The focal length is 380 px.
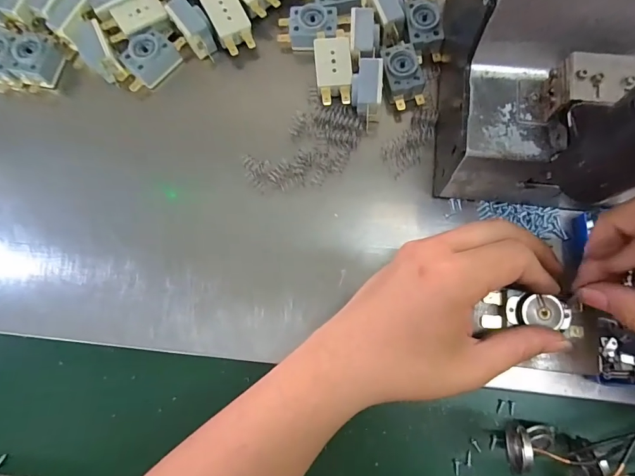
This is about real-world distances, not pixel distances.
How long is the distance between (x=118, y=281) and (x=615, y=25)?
0.333 meters

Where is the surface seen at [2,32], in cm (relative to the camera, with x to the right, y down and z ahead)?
(-25.3, -16.6, 32.9)

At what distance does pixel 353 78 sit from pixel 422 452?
0.270 meters

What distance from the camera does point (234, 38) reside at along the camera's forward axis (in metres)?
0.313

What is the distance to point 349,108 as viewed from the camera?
290mm

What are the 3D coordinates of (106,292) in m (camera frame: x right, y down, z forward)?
(-0.152, 0.039, 0.290)

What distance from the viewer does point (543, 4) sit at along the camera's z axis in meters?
0.170

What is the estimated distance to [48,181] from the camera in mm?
1348

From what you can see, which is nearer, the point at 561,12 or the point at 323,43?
the point at 561,12

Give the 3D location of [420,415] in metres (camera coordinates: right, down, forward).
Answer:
(0.073, 0.126, 0.267)

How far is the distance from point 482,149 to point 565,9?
0.070 meters

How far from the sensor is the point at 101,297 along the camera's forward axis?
0.954 feet

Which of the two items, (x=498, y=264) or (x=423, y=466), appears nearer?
(x=498, y=264)

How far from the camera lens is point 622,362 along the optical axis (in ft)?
0.779

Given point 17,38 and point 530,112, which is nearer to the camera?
point 530,112

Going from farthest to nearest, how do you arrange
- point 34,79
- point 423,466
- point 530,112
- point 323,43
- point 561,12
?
point 34,79
point 323,43
point 423,466
point 530,112
point 561,12

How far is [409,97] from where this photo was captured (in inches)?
11.49

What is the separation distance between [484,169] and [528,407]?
17.1 cm

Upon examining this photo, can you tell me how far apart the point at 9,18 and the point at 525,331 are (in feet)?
1.461

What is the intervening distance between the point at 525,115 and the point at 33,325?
36.6cm

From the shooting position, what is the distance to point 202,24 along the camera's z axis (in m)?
0.302

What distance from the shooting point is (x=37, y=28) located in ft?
1.080

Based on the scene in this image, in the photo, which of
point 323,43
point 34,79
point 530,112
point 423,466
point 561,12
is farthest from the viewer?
point 34,79
